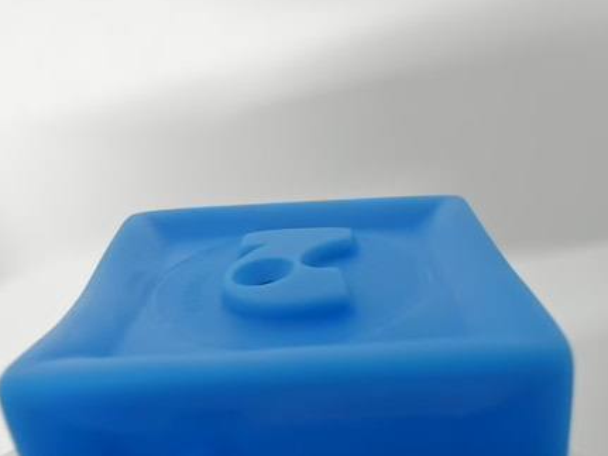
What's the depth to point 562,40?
Around 19.8 cm.
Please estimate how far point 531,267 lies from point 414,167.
Around 4.9 cm.
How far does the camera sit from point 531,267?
Around 21.9 cm.
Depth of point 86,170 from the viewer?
Around 21.2 cm.
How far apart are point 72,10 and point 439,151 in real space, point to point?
Around 11.0 cm.
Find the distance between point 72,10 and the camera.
Around 19.8 cm.
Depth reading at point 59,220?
Around 21.7 cm.
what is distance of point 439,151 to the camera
Around 20.9 cm.
